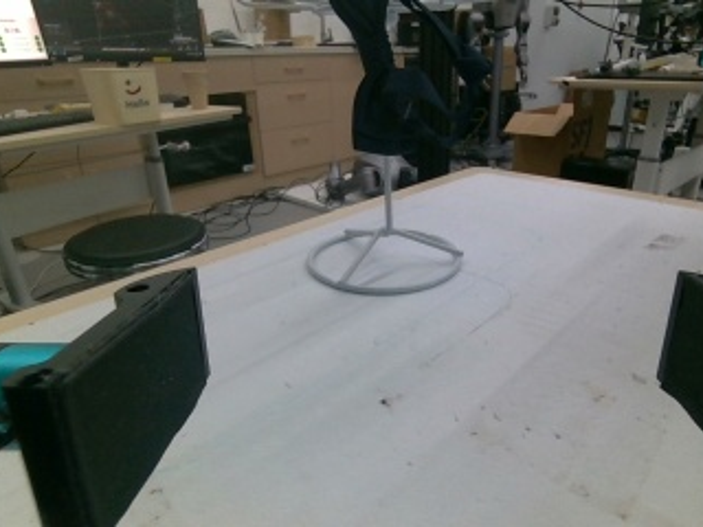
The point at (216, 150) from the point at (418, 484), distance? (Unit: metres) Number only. 2.75
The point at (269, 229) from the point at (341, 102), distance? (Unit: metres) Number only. 1.18
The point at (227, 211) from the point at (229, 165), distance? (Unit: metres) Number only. 0.31
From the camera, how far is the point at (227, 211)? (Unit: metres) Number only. 2.70
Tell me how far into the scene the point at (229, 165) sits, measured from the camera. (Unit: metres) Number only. 2.82
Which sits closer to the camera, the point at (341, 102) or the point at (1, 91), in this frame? point at (1, 91)
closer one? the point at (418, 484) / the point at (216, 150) point at (418, 484)
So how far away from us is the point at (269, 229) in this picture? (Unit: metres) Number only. 2.42
